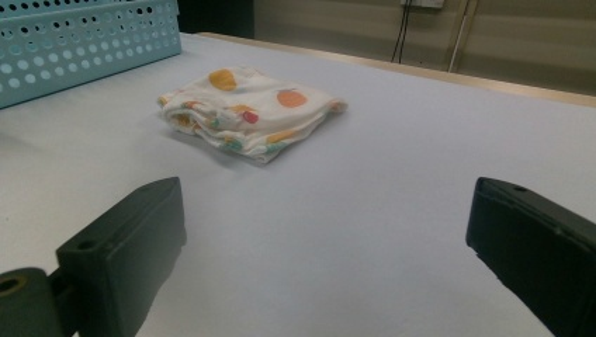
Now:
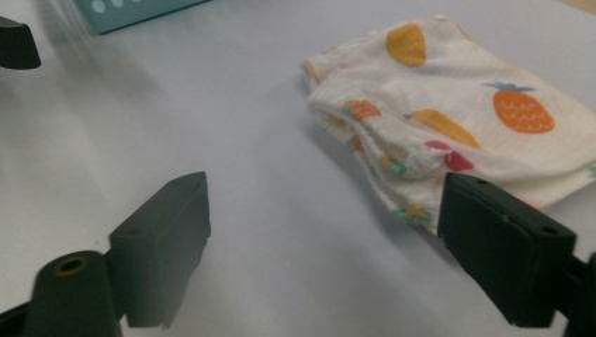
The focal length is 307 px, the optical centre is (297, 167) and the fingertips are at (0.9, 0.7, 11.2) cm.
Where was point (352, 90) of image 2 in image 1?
[187, 98]
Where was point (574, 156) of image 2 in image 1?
[314, 108]
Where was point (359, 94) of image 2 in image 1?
[191, 99]
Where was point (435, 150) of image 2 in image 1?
[236, 112]
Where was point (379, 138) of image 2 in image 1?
[202, 112]
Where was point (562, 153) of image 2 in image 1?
[310, 108]
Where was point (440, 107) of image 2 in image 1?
[245, 103]
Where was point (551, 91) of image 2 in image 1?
[305, 88]
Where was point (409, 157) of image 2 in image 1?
[218, 112]
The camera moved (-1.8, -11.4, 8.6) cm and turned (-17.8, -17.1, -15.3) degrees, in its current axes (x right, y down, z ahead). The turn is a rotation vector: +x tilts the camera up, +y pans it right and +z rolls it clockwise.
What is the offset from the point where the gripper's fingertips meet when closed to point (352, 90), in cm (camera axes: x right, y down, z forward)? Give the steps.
Match in image 1: (187, 98)
Lens distortion: small
With the camera's turn undone = (187, 98) rotated by (17.8, 17.1, 15.3) degrees = (312, -24)
Disparity in y = -24 - 90 = -114 px
Pixels from centre = -24 - 167 = -191 px
Depth = (focal length * move down - pixels from centre * move ahead) / disparity = (307 * (-11.4) - (-191) * 8.6) / (-114) = (-3499.8 - (-1642.6)) / (-114) = -1857.2 / (-114) = 16.3 cm
Right of the camera = (x - centre x) * depth / focal length = (352 - 297) * 16.3 / 307 = 2.9 cm
Down from the camera = (y - centre y) * depth / focal length = (90 - 167) * 16.3 / 307 = -4.1 cm
Offset = (right, down, depth) - fingertips = (2.9, -4.1, 16.3) - (0.9, 0.7, 11.2) = (2.0, -4.8, 5.1) cm
Would closing now pinch that exact spot? no
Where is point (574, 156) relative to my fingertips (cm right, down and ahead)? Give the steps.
Match in image 1: (314, 108)
Lens distortion: small
With the camera's turn undone = (314, 108) rotated by (17.8, 17.1, 15.3) degrees = (451, 12)
Disparity in y = 12 - 156 = -144 px
Pixels from centre = 12 - 167 = -155 px
Depth = (focal length * move down - pixels from centre * move ahead) / disparity = (307 * (-11.4) - (-155) * 8.6) / (-144) = (-3499.8 - (-1333)) / (-144) = -2166.8 / (-144) = 15.0 cm
Right of the camera ≈ 13.7 cm
Down from the camera ≈ -0.6 cm
Offset = (right, down, depth) - fingertips = (13.7, -0.6, 15.0) - (0.9, 0.7, 11.2) = (12.8, -1.3, 3.8) cm
Would closing now pinch that exact spot? no
